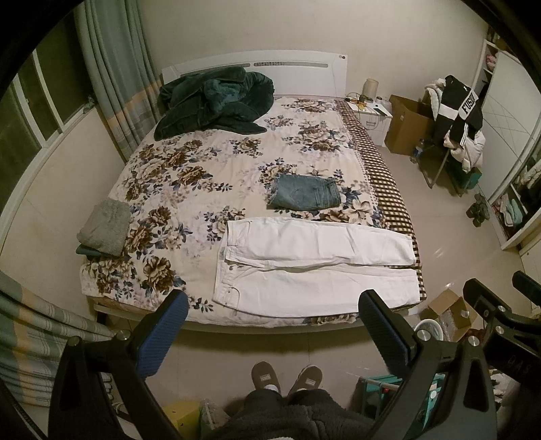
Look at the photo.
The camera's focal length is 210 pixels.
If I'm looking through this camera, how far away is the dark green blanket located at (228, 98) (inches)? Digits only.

53.2

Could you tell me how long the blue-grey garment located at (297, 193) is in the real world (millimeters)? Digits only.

302

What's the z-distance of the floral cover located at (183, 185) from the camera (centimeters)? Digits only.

98.1

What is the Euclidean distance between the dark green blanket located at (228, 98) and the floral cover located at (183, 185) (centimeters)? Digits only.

88.9

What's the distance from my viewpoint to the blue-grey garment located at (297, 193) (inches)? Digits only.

35.4

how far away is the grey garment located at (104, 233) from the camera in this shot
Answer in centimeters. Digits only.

71.5

